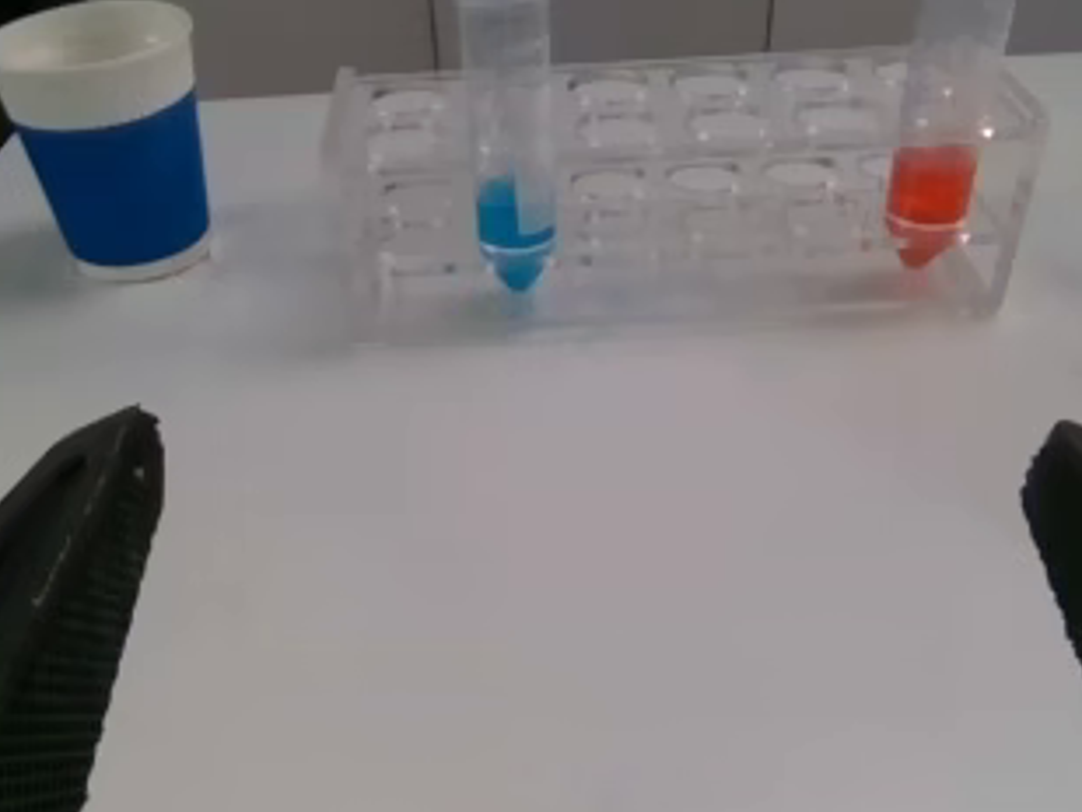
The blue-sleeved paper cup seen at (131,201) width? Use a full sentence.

For the blue-sleeved paper cup seen at (131,201), the width is 6 cm.

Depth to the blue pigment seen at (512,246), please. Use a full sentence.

The depth at the blue pigment seen at (512,246) is 40 cm.

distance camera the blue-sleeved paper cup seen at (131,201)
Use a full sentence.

In this image, the depth of the blue-sleeved paper cup seen at (131,201) is roughly 44 cm.

